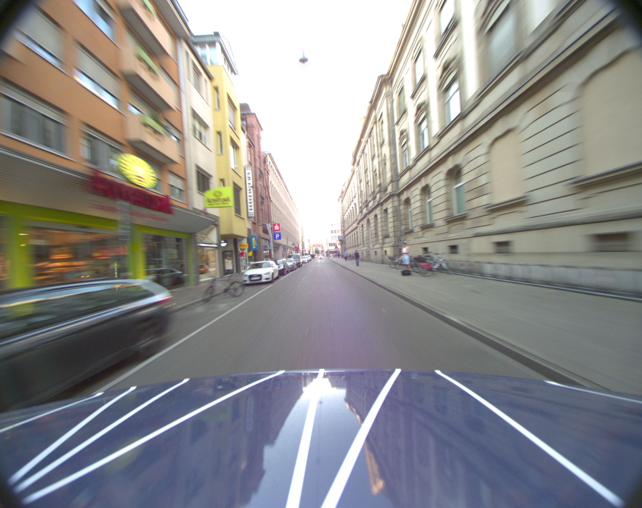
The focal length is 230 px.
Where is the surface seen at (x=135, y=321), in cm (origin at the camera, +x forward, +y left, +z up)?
(374, 311, -108)

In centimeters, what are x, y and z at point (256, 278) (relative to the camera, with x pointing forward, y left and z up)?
(1322, 387, -126)

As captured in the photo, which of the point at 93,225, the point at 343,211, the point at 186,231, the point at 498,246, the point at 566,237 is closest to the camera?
the point at 566,237

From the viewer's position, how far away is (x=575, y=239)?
6421 mm

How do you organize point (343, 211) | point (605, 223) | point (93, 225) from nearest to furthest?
point (605, 223)
point (93, 225)
point (343, 211)

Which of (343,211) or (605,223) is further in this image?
(343,211)

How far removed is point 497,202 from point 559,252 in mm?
3476

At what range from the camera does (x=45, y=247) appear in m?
6.75

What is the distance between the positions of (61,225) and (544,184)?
15.4m

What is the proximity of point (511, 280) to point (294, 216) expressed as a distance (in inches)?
2684

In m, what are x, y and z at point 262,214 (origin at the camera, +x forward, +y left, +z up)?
(31.20, 8.24, 5.83)

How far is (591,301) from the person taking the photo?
18.0 feet

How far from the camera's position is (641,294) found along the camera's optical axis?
201 inches

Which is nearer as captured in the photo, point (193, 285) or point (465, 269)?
point (465, 269)

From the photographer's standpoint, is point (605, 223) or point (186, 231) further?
point (186, 231)

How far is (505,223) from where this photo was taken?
9204 millimetres

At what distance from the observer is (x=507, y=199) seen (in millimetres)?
9071

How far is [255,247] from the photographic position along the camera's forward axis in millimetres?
24812

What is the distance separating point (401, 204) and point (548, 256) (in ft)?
46.1

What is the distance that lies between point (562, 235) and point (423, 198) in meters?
10.4

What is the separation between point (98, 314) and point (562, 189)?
1168 cm

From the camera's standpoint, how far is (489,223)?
997 centimetres

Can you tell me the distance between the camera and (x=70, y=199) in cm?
628
